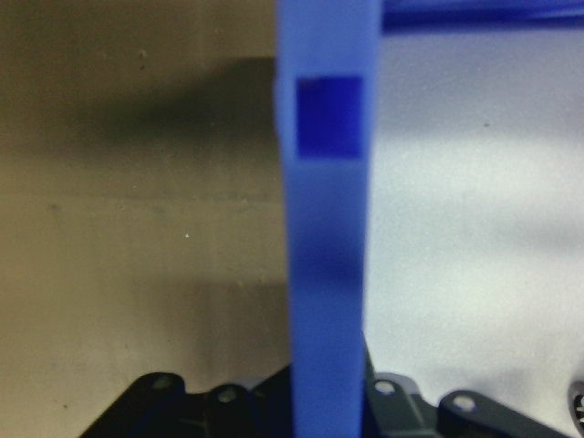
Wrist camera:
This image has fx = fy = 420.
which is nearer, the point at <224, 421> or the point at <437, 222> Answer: point at <224, 421>
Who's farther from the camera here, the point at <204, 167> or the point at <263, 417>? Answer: point at <204, 167>
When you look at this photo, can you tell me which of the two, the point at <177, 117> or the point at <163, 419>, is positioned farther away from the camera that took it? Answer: point at <177, 117>
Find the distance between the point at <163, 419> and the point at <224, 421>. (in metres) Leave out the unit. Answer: 0.015
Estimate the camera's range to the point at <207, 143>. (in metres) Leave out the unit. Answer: 0.192
